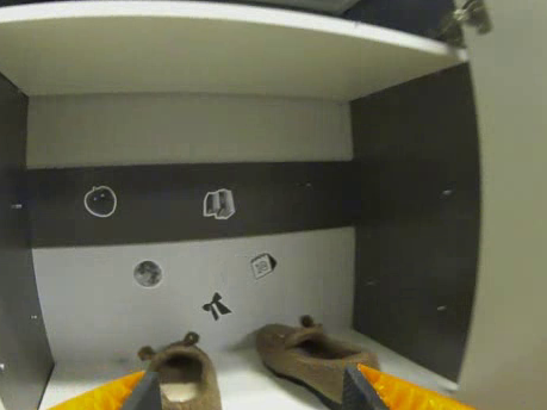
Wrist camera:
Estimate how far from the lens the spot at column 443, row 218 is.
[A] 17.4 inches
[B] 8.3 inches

A

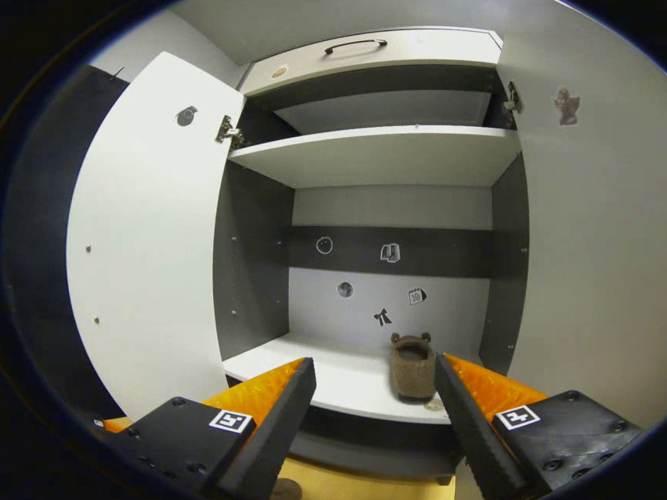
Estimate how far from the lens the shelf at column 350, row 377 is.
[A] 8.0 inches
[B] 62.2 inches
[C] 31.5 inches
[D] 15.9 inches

D

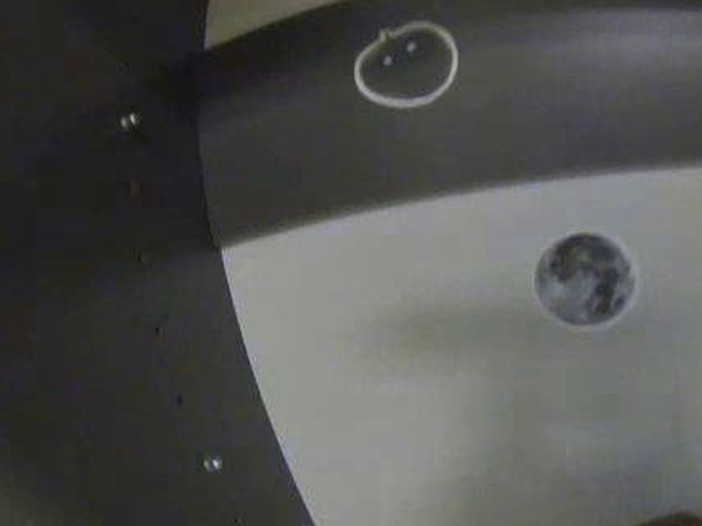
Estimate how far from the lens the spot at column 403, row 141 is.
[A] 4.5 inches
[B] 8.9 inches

B

